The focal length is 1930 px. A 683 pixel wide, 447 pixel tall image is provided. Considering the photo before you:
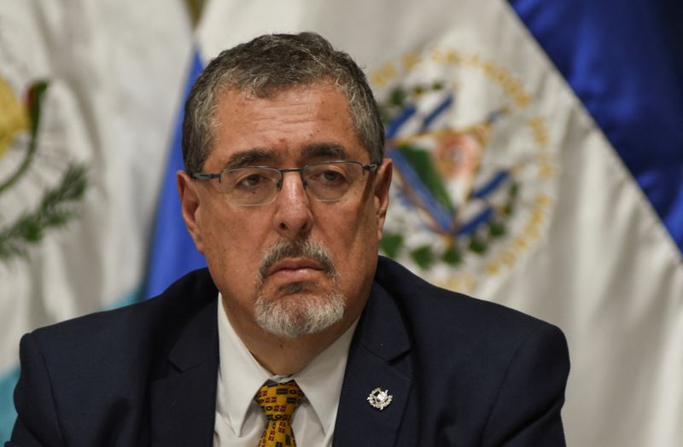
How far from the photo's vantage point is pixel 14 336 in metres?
6.66

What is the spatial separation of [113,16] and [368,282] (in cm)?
290

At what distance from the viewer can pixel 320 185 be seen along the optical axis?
3.99m

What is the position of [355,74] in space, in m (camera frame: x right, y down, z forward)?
(0.03, -0.33, 4.23)

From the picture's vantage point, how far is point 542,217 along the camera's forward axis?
6.53 metres

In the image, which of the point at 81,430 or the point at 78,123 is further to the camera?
the point at 78,123

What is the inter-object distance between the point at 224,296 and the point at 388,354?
0.39 metres

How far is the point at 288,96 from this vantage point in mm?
3986

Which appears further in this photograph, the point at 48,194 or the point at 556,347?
the point at 48,194

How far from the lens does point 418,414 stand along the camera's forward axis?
4.06 meters

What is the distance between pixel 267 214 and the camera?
3.95m

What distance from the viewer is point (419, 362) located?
424cm

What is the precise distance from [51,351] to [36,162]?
2.47 m

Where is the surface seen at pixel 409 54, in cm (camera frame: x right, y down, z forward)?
(24, -59, 674)

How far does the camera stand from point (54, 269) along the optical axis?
6.74 m

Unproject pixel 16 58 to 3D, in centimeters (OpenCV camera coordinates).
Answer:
(-115, -58, 680)

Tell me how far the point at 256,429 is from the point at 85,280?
269 centimetres

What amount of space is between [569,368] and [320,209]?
0.69 metres

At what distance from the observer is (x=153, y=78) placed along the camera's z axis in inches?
271

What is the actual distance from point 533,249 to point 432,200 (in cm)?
39

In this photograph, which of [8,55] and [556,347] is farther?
[8,55]
